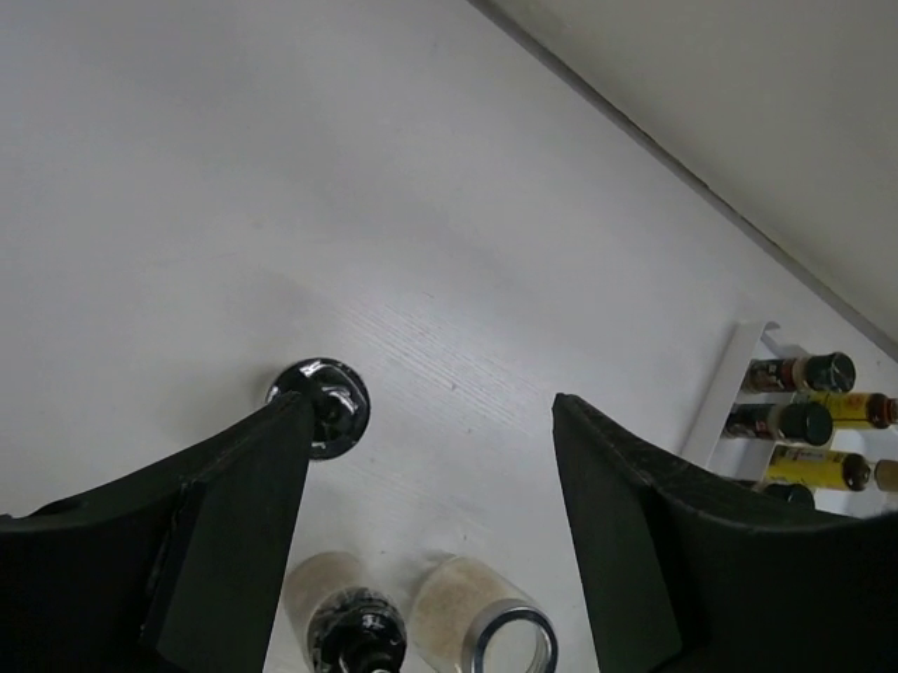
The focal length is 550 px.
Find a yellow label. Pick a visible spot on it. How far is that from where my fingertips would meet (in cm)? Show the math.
Where the fingertips would meet: pixel (431, 404), depth ≈ 14.9 cm
Yellow label: pixel (815, 468), depth ≈ 53.4 cm
Forward = object depth - fingertip depth = 53.4 - 14.9 = 38.5 cm
Right of the fingertips ≈ 36.3 cm
Down from the fingertips ≈ 10.6 cm
Straight-line distance = √(forward² + right² + down²) = √(38.5² + 36.3² + 10.6²) = 54.0 cm
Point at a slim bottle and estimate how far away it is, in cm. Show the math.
Pixel: (856, 410)
Edges: (853, 393), (853, 428)
Size in the image = 428 - 393 = 35 px
Physical size ≈ 3.5 cm
Distance = focal length × physical size / size in the image = 550 × 3.5 / 35 = 55.0 cm
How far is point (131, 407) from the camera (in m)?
0.378
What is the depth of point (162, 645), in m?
0.075
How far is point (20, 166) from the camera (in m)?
0.365
